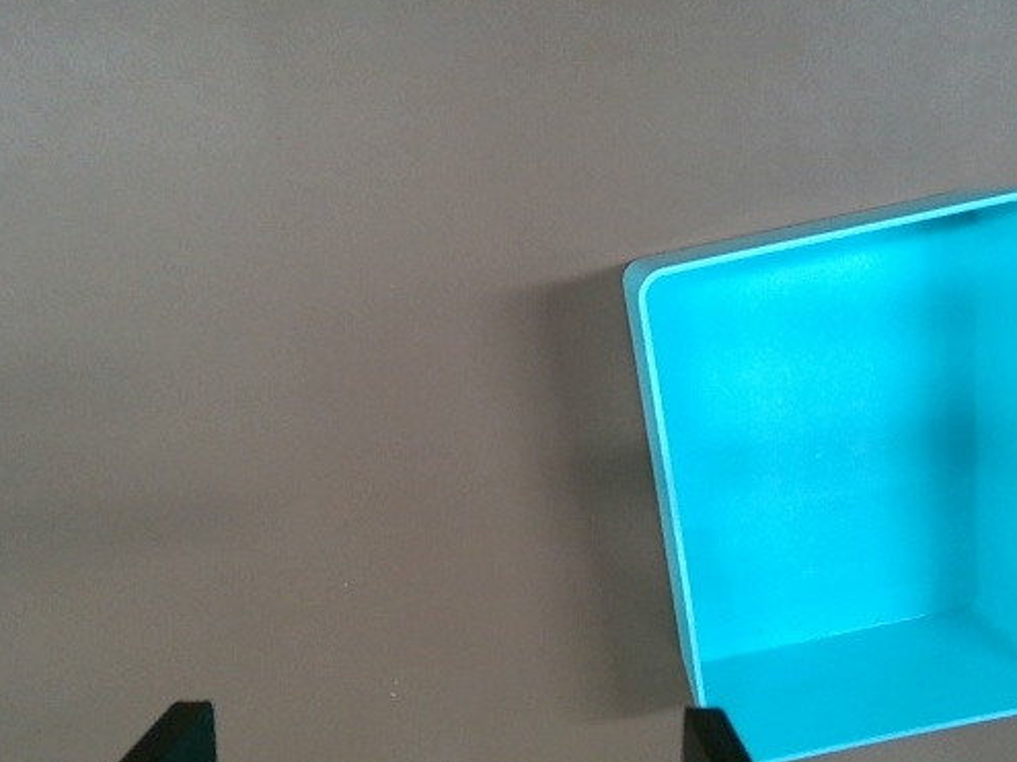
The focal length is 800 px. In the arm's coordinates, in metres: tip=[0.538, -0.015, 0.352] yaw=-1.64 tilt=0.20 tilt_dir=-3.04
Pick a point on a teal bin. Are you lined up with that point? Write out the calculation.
Teal bin: at (872, 385)
Where the gripper would land: (467, 357)
Error right in the image ~ 0.267 m
Error up in the image ~ -0.026 m
Image right, in the arm's axes = (cos(yaw), sin(yaw)) = (cos(-1.64), sin(-1.64)) = (-0.069, -0.998)
Image up, in the arm's axes = (-sin(yaw), cos(yaw)) = (0.998, -0.069)
Move = error right * image right + error up * image up = 0.267 * (-0.069, -0.998) + (-0.026) * (0.998, -0.069) = (-0.044, -0.265) m
Target = tip + move = (0.538, -0.015) + (-0.044, -0.265) = (0.494, -0.280) m
Length of the move = sqrt((-0.044)**2 + (-0.265)**2) = 0.269 m
Lined up (within 0.02 m)? 0.269 >= 0.02, so no
